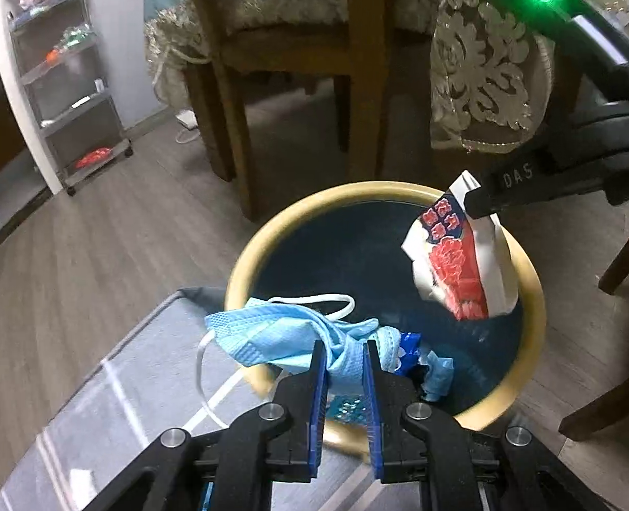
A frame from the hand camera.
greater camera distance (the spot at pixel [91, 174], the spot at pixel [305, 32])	spot at pixel [91, 174]
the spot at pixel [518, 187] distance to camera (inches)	3.7
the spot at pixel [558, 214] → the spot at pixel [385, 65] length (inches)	25.9
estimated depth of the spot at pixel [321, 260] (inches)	13.9
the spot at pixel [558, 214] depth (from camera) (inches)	25.3
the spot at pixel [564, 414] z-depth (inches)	13.5
